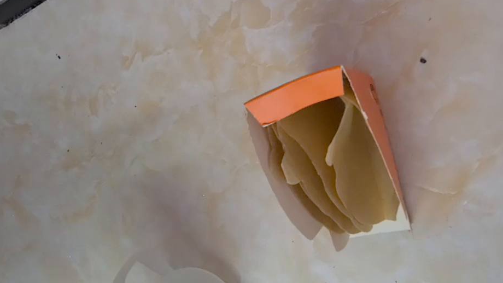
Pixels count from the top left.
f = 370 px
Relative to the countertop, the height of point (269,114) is 4 inches.
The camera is 11 inches above the countertop.
